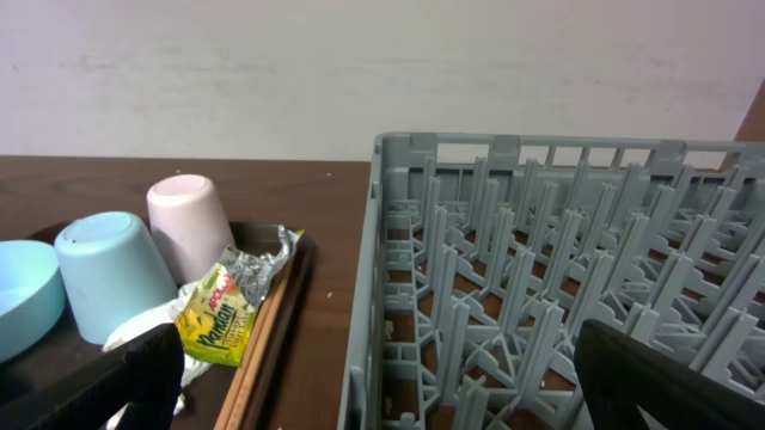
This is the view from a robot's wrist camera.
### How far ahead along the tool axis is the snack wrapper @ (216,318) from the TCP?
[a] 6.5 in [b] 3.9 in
a

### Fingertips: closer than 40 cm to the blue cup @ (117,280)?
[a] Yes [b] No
a

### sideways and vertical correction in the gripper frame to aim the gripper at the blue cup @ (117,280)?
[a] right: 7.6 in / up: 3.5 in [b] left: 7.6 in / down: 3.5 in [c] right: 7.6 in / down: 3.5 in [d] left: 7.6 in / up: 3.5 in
b

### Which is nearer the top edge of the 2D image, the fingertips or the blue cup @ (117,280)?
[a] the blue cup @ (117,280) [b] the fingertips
a

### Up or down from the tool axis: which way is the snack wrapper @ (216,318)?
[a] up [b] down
b

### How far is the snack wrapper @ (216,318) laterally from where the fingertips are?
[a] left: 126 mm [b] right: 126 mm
a

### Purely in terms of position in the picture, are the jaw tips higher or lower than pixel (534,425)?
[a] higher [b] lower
a

